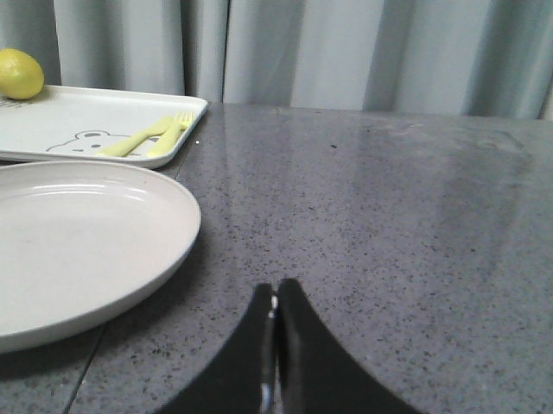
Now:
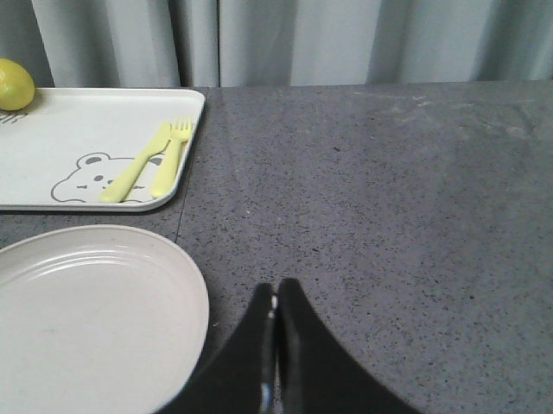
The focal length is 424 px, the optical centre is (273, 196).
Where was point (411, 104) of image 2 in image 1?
[405, 125]
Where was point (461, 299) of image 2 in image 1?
[463, 249]
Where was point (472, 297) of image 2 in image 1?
[474, 248]
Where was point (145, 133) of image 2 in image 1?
[146, 122]
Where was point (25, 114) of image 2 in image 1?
[30, 103]
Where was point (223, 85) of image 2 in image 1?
[225, 101]
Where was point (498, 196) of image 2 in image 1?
[493, 185]
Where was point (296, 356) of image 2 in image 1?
on the gripper
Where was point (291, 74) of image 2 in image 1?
[291, 100]
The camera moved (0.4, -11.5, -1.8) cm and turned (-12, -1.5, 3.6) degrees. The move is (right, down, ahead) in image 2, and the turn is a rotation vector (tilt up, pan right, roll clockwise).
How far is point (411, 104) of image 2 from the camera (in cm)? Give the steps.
Match in image 1: (405, 125)
Lens distortion: small
With the camera's turn undone = (405, 125) rotated by (12, 1.5, -3.6) degrees = (418, 19)
Disparity in y = 19 - 104 = -85 px
Pixels from centre = 19 - 196 = -177 px
Depth = (focal length · move down - pixels from centre · move ahead) / disparity = (424 · (-11.5) - (-177) · (-1.8)) / (-85) = (-4876 - 318.6) / (-85) = -5194.6 / (-85) = 61.1 cm
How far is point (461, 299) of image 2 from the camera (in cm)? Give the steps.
Match in image 1: (463, 249)
Lens distortion: small
With the camera's turn undone = (463, 249) rotated by (12, 1.5, -3.6) degrees = (476, 147)
Disparity in y = 147 - 299 = -152 px
Pixels from centre = 147 - 196 = -49 px
Depth = (focal length · move down - pixels from centre · move ahead) / disparity = (424 · (-11.5) - (-49) · (-1.8)) / (-152) = (-4876 - 88.2) / (-152) = -4964.2 / (-152) = 32.7 cm
